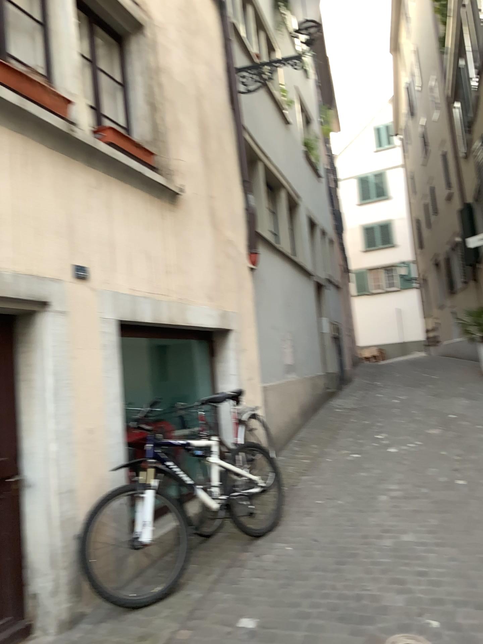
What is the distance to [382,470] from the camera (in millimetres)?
4961

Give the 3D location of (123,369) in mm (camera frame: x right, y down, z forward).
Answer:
(-1050, 437, 4699)

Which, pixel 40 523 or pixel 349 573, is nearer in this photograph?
pixel 40 523

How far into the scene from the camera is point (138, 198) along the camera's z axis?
12.7 ft

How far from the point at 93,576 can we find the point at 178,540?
1.94 ft

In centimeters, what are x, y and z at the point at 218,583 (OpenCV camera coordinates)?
(-14, 152, 307)

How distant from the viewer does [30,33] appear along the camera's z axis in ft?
11.0

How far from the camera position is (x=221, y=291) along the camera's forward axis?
4.93 meters

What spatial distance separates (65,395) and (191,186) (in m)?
2.35

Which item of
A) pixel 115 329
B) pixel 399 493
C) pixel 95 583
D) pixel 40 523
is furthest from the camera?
pixel 399 493

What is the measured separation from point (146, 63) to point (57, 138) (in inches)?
69.1

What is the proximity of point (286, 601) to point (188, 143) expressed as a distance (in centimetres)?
364

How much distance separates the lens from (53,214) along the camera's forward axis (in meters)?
3.01

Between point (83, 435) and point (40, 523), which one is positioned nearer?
point (40, 523)

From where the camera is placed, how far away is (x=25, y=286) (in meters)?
2.81

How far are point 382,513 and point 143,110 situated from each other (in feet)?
11.9

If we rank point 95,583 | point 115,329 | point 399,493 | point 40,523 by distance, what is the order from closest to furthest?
1. point 40,523
2. point 95,583
3. point 115,329
4. point 399,493

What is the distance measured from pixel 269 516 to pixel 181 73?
12.6ft

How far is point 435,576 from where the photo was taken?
2.92 metres

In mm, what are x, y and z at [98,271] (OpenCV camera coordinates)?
(-905, -304, 3342)

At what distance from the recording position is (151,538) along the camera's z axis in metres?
3.43

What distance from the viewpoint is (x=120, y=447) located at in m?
3.95

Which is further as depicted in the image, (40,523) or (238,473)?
(238,473)
